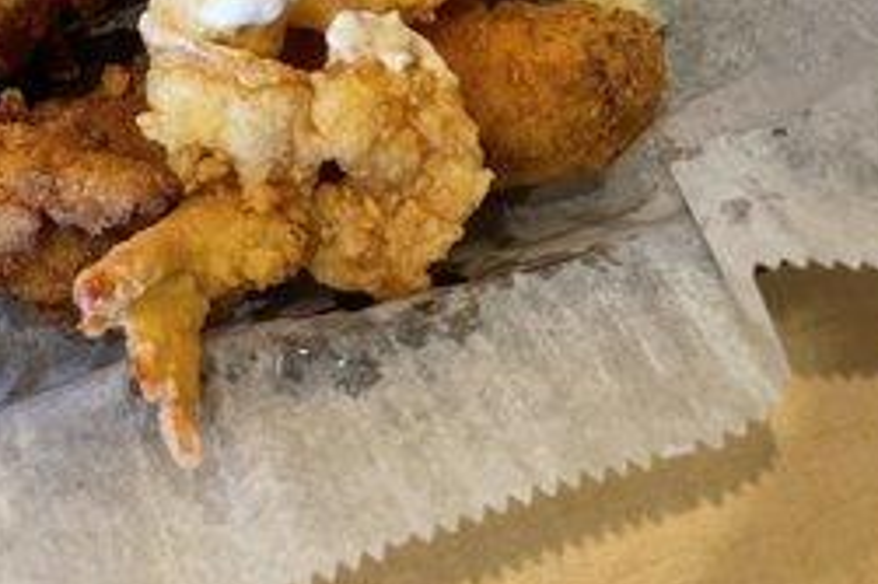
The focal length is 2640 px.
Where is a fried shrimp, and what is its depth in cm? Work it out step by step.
Pixel: (278, 169)
Opposite edges: (138, 379), (383, 15)
Apparent size = √((383 − 138)² + (379 − 15)²) = 439 px
Actual size ≈ 6.7 cm
Depth = focal length × actual size / apparent size = 2640 × 6.7 / 439 = 40.3 cm
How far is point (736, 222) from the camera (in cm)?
40.0
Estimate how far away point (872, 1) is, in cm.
43.7
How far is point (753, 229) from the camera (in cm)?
39.9
